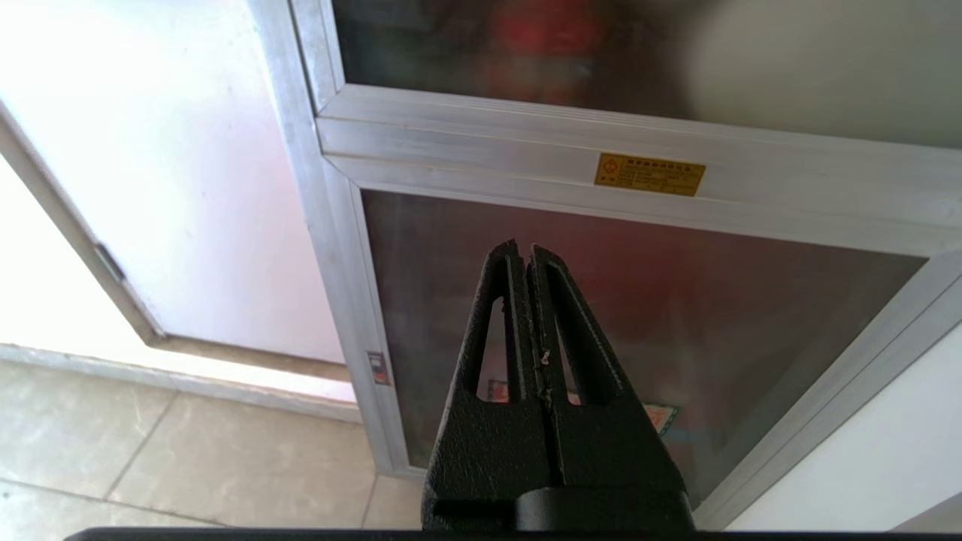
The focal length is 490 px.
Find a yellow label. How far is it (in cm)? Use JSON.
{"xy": [648, 173], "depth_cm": 40.3}
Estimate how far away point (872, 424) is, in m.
0.536
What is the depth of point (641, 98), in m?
0.368
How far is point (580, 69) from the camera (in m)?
0.362
